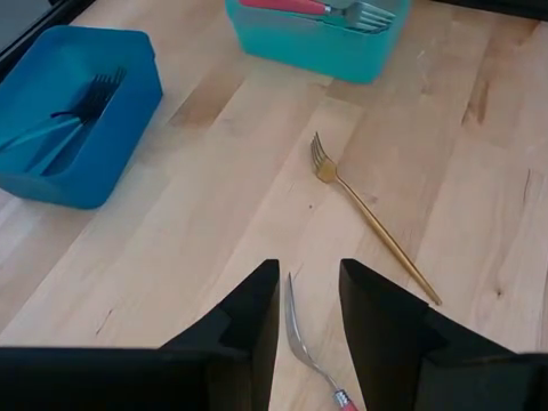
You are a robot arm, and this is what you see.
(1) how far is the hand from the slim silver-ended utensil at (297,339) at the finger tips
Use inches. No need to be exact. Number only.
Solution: 7
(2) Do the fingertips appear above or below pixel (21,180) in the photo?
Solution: below
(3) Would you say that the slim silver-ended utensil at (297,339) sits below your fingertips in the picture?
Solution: yes
